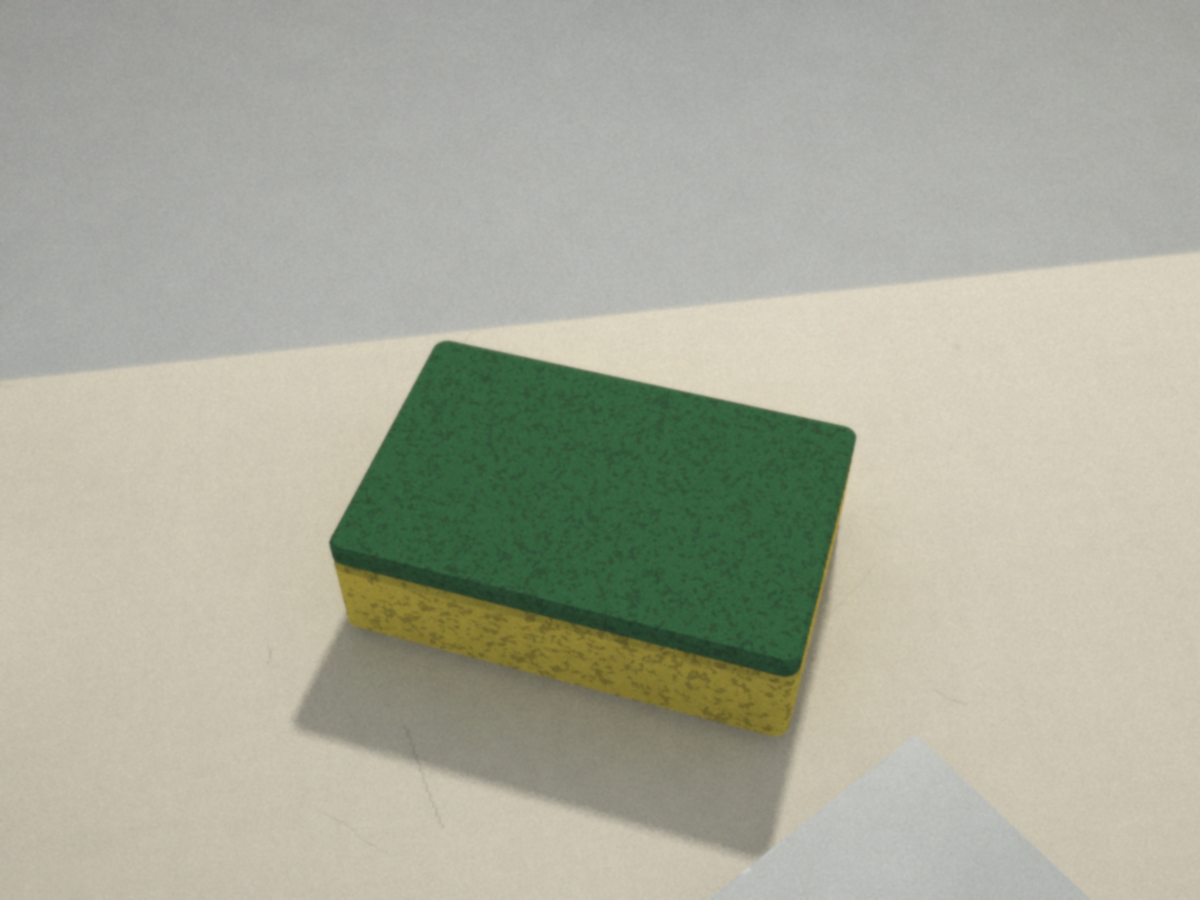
Going straight from the spot at pixel [40, 479] to the sponge @ [599, 533] covers 15.2 cm.
As for the spot at pixel [746, 437] and the spot at pixel [616, 195], the farther away is the spot at pixel [616, 195].
Measured from the camera, the closer of the spot at pixel [366, 551] and the spot at pixel [40, 479] is the spot at pixel [366, 551].
The distance from the camera to the spot at pixel [656, 817] is 29.3 cm.
In this image, the depth of the sponge @ [599, 533] is roughly 30.3 cm.
